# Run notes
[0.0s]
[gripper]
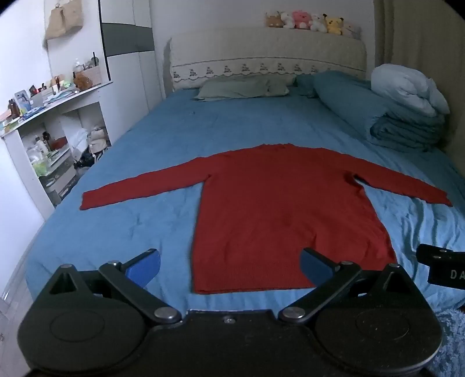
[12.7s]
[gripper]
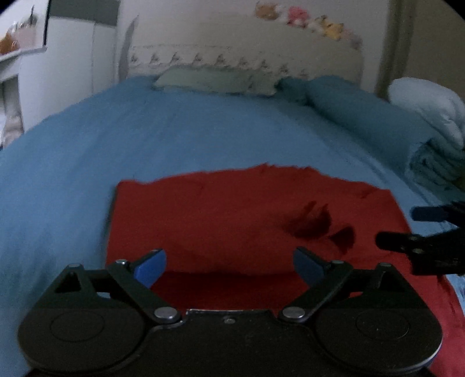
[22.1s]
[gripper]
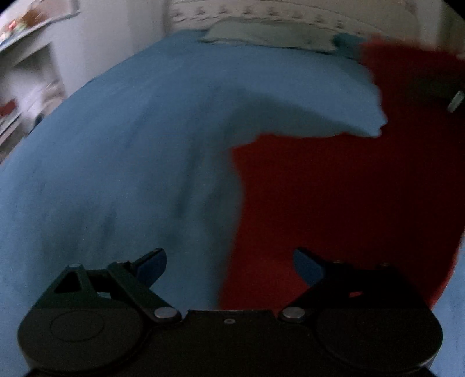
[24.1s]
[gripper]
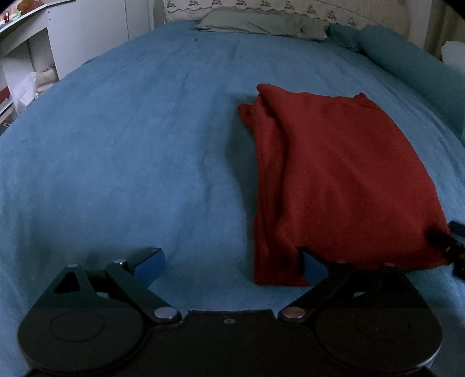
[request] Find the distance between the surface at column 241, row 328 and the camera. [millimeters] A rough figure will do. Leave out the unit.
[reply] 54
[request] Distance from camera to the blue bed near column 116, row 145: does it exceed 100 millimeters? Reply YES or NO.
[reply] YES
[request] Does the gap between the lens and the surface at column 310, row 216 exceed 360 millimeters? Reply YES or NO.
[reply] NO
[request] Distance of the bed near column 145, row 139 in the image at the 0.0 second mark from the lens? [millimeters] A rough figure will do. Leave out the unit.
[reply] 891
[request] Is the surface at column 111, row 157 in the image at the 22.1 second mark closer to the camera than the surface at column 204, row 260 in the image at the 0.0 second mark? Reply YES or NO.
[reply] YES
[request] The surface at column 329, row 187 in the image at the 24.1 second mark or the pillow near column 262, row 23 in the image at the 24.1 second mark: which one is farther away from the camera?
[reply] pillow near column 262, row 23 in the image at the 24.1 second mark
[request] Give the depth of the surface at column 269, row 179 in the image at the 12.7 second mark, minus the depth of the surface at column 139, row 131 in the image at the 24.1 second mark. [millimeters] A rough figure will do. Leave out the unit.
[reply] 112
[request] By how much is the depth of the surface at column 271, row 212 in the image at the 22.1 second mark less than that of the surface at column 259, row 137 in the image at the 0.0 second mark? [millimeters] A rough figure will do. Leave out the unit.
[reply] 586
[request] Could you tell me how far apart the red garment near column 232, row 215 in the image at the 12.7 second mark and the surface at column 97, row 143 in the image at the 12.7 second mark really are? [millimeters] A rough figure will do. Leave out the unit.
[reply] 346
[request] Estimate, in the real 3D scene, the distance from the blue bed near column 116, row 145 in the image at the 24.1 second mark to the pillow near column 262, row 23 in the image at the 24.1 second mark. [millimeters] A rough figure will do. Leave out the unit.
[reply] 1047
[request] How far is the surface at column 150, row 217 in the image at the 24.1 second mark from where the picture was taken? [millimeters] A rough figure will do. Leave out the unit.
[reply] 164
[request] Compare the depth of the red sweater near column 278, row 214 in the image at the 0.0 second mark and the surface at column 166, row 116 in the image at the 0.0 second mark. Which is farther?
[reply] surface at column 166, row 116 in the image at the 0.0 second mark
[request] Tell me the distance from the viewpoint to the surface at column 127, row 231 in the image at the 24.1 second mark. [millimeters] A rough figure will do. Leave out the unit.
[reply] 155
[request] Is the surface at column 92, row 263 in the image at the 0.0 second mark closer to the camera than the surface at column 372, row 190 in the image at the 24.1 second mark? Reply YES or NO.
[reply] NO
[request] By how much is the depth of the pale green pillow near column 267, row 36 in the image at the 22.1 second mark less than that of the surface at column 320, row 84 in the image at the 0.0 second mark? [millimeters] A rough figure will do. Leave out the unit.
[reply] 420
